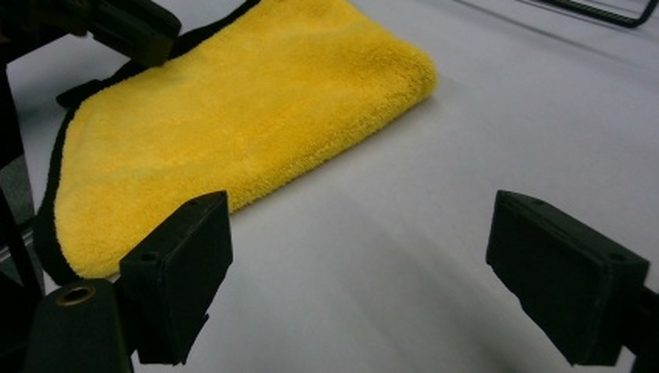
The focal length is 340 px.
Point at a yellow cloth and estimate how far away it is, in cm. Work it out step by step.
Position in the image: (232, 118)
Edge pixels: (57, 214), (385, 30)
Size in the image = sqrt((385 - 57)**2 + (214 - 30)**2) = 376 px
Physical size ~ 20.0 cm
Depth = focal length * physical size / size in the image = 340 * 20.0 / 376 = 18.1 cm
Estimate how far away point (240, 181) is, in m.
0.165
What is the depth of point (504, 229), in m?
0.088
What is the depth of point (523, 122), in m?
0.161
